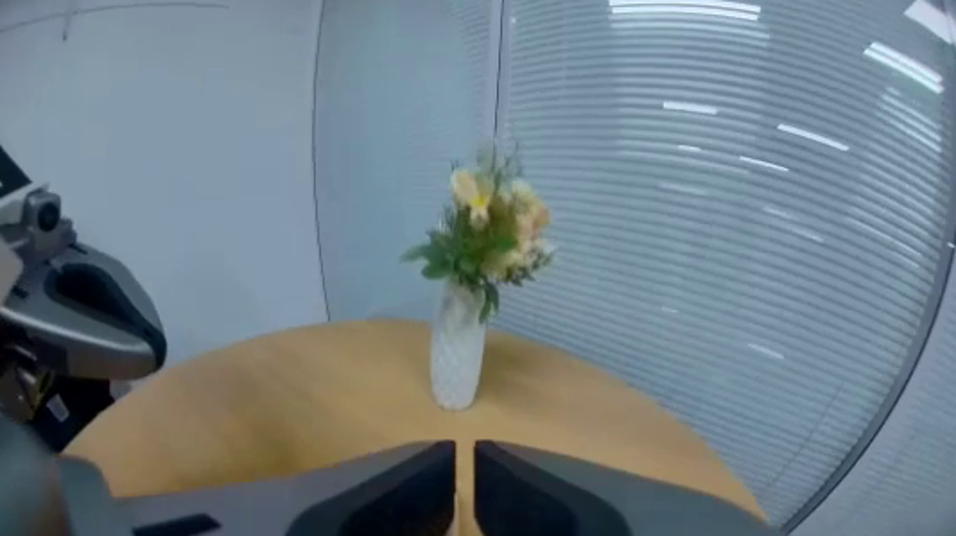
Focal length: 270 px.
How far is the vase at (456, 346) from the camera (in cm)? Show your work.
Actual size ≈ 7.0 cm
Edges: (431, 344), (483, 350)
Size in the image = sqrt((483 - 431)^2 + (350 - 344)^2) = 52 px
Distance from the camera = focal length * actual size / size in the image = 270 * 7.0 / 52 = 36.3 cm
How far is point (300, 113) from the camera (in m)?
1.088
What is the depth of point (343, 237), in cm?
121.1
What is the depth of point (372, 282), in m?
1.152
